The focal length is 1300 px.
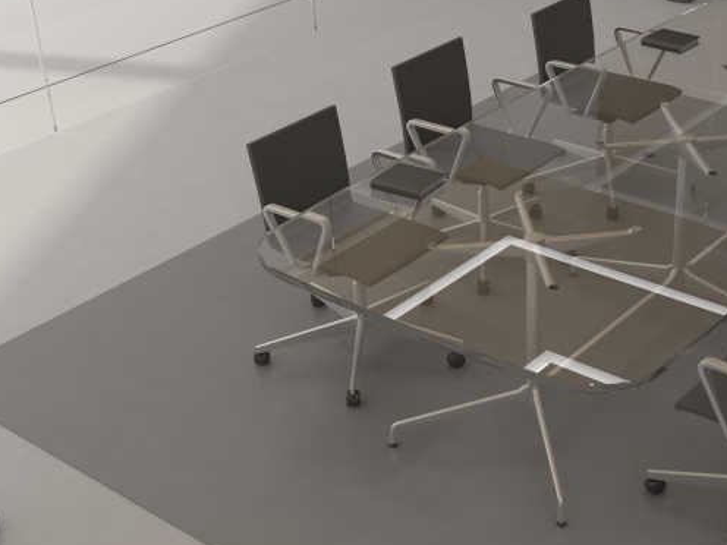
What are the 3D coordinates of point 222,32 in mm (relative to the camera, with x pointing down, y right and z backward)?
(-1327, -778, -7261)

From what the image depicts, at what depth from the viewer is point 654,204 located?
3922 millimetres

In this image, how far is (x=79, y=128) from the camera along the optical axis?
262 inches

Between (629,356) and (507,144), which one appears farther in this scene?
(507,144)

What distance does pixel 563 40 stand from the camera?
5529 mm

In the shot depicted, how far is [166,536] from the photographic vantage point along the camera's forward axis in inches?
151

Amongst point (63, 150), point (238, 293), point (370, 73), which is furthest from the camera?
point (370, 73)

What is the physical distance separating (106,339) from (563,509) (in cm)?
193

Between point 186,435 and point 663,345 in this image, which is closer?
point 663,345

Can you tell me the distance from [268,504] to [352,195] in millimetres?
984

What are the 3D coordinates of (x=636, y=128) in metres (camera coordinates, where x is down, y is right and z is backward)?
(-0.50, 0.95, -4.44)

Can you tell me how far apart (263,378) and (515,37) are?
368 centimetres

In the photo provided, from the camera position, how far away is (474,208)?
397cm

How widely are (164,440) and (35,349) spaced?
0.81 meters

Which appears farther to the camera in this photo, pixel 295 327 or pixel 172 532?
pixel 295 327

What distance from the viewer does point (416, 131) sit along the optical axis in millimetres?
5021

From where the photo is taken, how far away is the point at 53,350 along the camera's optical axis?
4.78m

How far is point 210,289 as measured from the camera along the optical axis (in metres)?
5.11

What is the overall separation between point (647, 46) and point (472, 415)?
5.98 ft

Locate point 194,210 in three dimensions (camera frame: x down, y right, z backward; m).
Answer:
(-0.27, -0.74, -5.75)

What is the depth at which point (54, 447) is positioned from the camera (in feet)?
14.0

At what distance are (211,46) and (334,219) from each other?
139 inches

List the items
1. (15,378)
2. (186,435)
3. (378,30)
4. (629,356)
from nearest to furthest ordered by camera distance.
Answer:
(629,356), (186,435), (15,378), (378,30)
